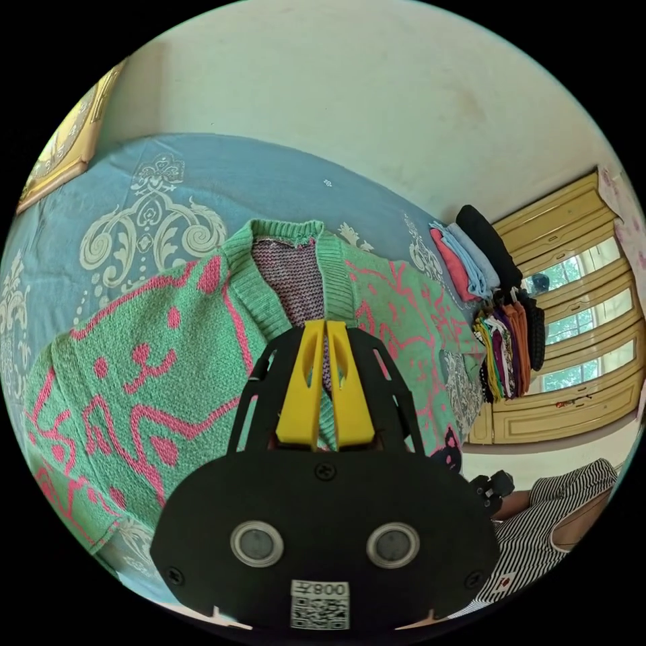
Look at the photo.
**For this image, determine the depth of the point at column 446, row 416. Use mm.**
394

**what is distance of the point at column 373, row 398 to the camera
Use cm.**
7

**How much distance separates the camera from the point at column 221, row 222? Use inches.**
10

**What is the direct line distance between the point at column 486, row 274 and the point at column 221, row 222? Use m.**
0.94

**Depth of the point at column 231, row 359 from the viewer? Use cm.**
21

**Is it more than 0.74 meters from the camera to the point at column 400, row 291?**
no

